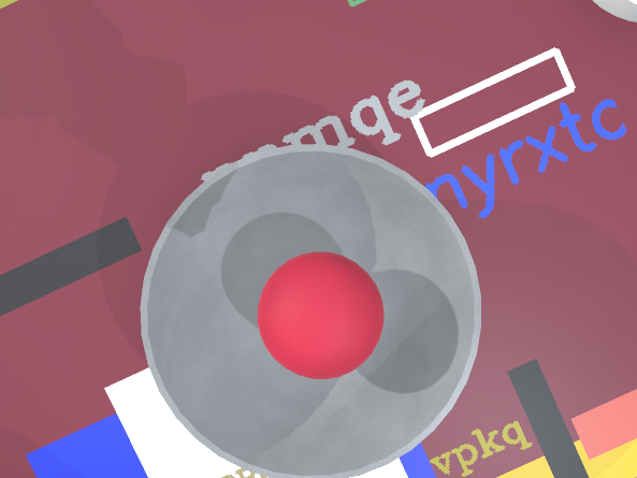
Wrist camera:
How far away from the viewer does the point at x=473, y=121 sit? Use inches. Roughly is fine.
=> That's 12 inches.
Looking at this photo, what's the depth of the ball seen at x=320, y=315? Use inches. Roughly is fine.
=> Around 9 inches.
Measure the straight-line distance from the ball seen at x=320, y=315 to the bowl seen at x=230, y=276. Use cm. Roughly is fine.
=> Estimated: 7 centimeters.
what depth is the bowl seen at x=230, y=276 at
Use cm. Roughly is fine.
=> The bowl seen at x=230, y=276 sits about 29 centimeters away.
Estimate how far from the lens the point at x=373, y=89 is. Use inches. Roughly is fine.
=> The depth is 12 inches.
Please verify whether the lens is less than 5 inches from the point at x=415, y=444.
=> Nope.
